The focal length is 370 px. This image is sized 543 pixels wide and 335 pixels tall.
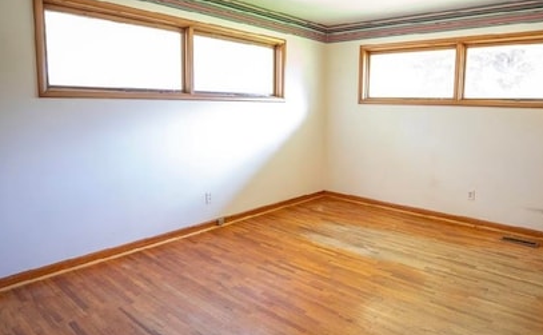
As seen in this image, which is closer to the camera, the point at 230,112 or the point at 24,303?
the point at 24,303

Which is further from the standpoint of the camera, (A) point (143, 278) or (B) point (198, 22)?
(B) point (198, 22)

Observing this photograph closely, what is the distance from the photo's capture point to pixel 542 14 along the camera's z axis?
323cm

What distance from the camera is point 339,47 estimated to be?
493 cm

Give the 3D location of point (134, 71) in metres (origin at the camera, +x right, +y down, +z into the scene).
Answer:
(-1.22, -0.88, 3.44)

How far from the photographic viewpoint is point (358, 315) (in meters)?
2.38

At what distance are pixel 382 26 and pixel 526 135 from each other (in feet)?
7.03

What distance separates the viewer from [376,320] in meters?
2.31

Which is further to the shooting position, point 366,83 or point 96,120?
point 366,83

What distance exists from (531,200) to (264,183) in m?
3.00

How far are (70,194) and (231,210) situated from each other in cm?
166

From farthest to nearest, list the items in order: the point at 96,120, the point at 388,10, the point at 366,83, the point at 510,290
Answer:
the point at 366,83 > the point at 388,10 > the point at 96,120 > the point at 510,290

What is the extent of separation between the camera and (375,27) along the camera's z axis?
14.7ft

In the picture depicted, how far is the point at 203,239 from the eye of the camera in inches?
151

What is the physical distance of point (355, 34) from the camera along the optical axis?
185 inches

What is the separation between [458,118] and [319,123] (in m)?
1.92

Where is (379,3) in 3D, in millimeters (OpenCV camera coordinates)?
(1162, -1758, 3674)

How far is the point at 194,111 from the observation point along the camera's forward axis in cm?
383

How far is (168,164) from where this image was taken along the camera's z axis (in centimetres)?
372

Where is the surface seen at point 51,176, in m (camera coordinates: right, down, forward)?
(-1.66, 0.06, 3.05)

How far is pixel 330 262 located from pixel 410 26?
2970 millimetres

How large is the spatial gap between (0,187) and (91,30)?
1370 mm

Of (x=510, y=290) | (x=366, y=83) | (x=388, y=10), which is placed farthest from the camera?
(x=366, y=83)
